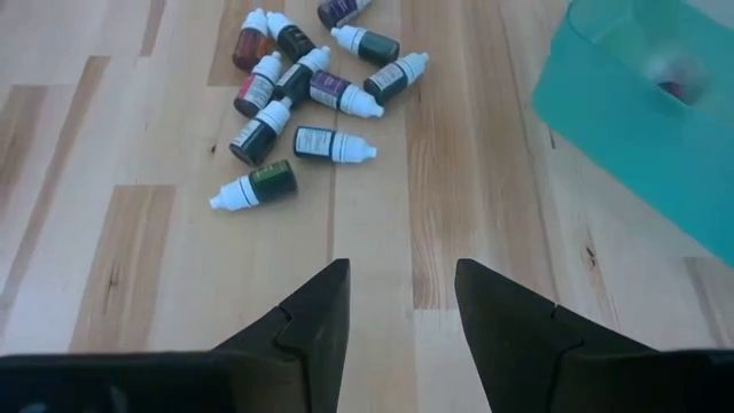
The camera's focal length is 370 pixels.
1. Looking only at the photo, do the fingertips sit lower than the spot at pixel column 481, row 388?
no
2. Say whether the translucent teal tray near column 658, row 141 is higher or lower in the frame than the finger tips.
higher
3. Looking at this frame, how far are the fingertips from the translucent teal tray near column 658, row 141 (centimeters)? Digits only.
16.8
